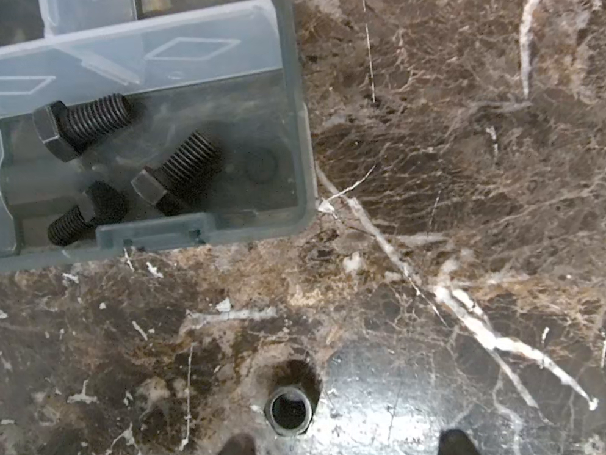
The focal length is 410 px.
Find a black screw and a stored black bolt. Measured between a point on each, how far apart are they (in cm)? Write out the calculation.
Black screw: pixel (171, 186), depth ≈ 16.9 cm
Stored black bolt: pixel (69, 127), depth ≈ 17.2 cm
Offset across the image ≈ 5.0 cm
Depth offset = 17.2 - 16.9 = 0.3 cm
Distance = √(offset across the image² + depth offset²) = √(5.0² + 0.3²) = 5.0 cm
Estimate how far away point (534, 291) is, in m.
0.176
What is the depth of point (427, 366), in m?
0.181
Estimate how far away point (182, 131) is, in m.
0.188
